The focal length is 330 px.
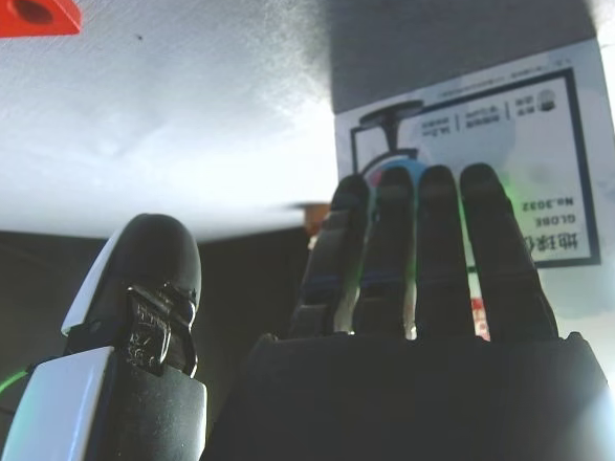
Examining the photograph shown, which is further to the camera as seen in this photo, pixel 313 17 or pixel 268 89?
pixel 268 89

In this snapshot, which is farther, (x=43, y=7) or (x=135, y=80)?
(x=135, y=80)

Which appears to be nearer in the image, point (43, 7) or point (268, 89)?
point (43, 7)

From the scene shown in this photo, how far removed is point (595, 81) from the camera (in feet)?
0.469

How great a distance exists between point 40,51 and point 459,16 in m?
0.178

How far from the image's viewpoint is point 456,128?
0.174 meters

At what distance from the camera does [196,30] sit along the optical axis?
0.455 feet

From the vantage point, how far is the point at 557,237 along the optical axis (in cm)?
14.5

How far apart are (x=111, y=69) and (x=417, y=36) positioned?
142 mm

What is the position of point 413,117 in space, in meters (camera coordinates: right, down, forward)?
(0.061, -0.065, 0.187)

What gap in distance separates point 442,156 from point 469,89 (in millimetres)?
39

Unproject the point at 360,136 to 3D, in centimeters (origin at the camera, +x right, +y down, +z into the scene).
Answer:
(3.3, -5.8, 20.3)

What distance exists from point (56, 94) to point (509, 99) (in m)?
0.234

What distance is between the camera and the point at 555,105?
0.151 meters

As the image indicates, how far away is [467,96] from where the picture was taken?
0.172 meters

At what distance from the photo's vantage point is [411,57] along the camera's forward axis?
0.525 feet

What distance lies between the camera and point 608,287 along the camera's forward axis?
13.3 centimetres

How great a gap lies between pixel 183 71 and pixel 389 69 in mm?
102

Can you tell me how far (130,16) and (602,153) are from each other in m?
0.210

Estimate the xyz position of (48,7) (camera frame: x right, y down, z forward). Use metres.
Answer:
(-0.087, -0.075, 0.114)

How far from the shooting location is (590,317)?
0.443ft
